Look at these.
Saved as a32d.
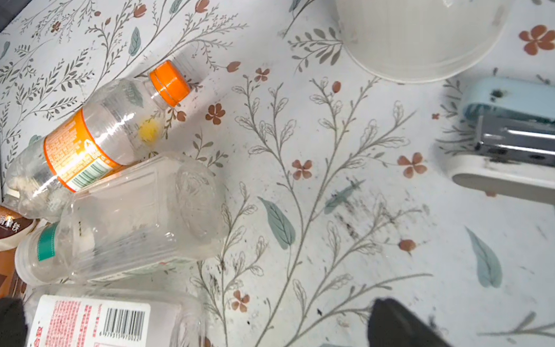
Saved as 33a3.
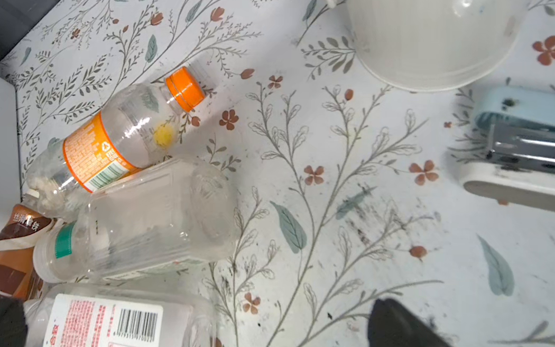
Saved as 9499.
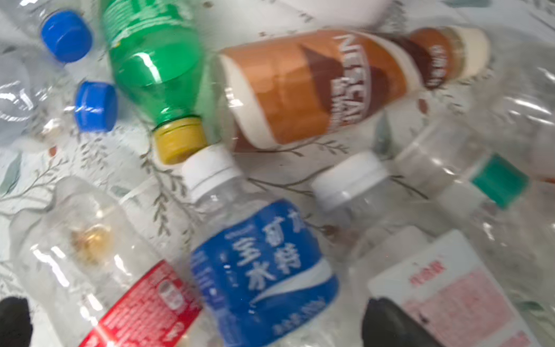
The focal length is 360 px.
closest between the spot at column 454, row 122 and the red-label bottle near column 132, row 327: The red-label bottle near column 132, row 327
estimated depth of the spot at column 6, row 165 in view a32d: 33.0 cm
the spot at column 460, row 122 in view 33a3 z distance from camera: 23.5 cm
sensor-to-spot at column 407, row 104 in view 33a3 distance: 24.6 cm
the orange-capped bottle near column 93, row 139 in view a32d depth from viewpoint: 23.2 cm
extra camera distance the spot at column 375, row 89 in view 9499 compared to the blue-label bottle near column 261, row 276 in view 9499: 3.9 cm
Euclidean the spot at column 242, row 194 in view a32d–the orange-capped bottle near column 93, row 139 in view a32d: 11.2 cm
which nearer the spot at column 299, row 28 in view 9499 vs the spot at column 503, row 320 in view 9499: The spot at column 503, row 320 in view 9499
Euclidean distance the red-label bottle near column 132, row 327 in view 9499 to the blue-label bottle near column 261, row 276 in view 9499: 6.1 cm
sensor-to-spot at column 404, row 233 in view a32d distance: 22.3 cm
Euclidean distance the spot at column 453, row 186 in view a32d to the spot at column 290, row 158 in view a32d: 9.0 cm
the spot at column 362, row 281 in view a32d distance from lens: 22.3 cm
